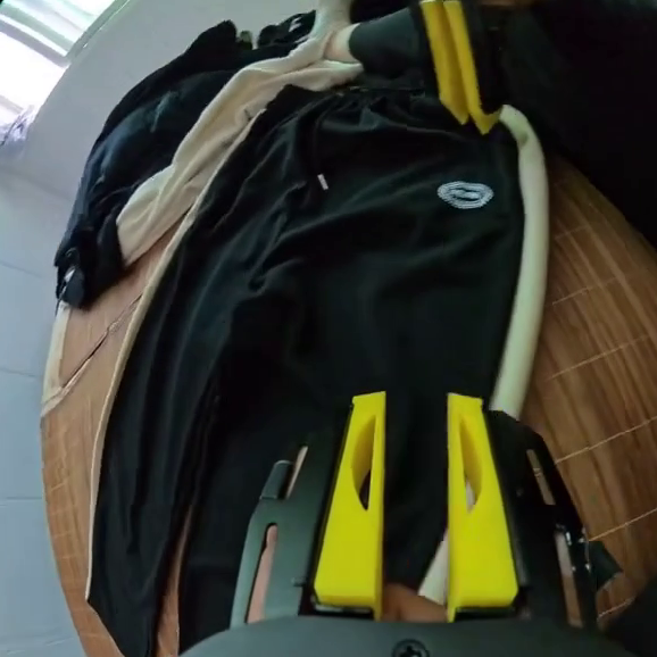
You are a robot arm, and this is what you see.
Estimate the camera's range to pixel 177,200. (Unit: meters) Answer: Approximately 0.597 meters.
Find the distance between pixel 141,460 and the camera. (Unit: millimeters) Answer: I'd say 437 millimeters.
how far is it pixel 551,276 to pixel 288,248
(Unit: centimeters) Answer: Somewhere around 29.3 centimeters.
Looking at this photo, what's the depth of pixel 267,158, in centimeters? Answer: Roughly 48.3 centimeters from the viewpoint.
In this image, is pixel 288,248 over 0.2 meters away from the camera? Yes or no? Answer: yes
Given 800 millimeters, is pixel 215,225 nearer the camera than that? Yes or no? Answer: yes
